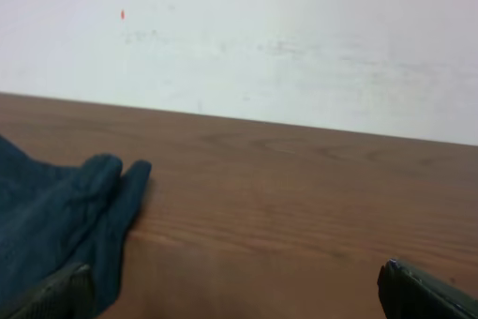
Checking alignment with the fabric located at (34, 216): does the arm go left or right?
A) left B) right
-> A
How far does the hand have to reach forward to get level with the fabric?
A) 554 millimetres B) 270 millimetres C) 132 millimetres
-> C
